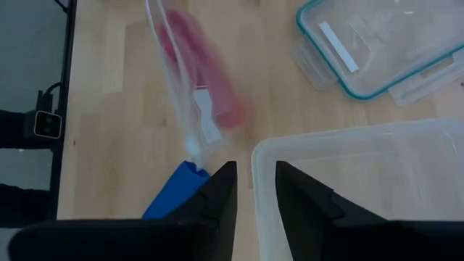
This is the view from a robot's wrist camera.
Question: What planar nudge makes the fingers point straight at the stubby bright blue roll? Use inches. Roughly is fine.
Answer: Left: 3 inches / down: 5 inches

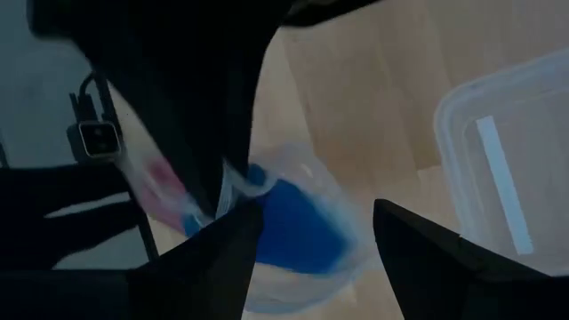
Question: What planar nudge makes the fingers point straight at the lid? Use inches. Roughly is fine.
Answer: Right: 6 inches / up: 0 inches

